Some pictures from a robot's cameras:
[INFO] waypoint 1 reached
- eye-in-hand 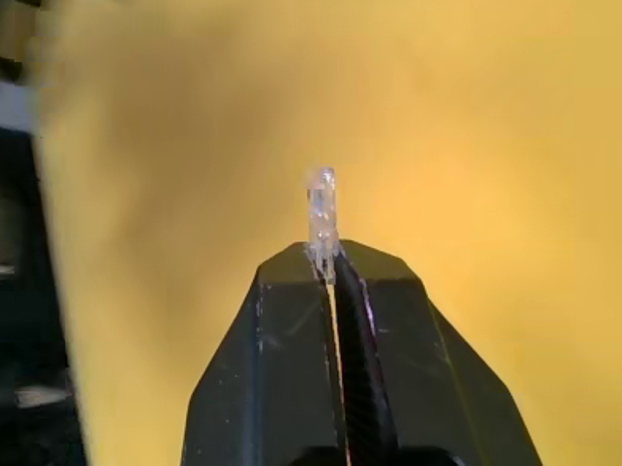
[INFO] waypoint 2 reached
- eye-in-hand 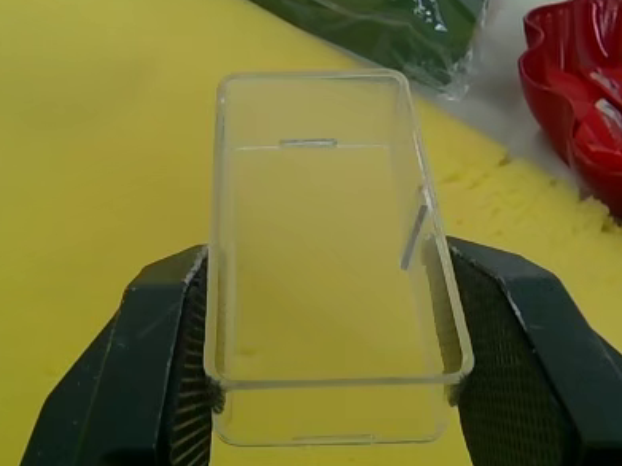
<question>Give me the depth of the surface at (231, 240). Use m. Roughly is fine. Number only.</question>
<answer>0.10</answer>
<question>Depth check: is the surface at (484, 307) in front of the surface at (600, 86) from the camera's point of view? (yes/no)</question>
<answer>Yes.</answer>
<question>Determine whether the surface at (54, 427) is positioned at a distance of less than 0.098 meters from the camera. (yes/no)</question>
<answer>Yes.</answer>
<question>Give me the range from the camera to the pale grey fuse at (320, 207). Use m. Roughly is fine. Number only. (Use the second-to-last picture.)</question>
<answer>0.10</answer>
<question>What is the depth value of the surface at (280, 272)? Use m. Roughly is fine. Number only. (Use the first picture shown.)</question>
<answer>0.08</answer>
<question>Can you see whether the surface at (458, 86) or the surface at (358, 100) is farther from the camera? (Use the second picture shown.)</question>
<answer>surface at (458, 86)</answer>
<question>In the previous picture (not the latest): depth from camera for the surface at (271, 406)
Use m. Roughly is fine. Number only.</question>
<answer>0.06</answer>
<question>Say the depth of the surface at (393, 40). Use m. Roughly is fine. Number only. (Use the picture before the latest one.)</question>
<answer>0.16</answer>
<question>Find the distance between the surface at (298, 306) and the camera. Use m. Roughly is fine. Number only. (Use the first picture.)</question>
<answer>0.08</answer>
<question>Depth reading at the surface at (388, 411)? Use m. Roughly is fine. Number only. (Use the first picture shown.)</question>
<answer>0.06</answer>
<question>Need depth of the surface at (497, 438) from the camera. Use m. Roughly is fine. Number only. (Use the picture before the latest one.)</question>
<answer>0.06</answer>
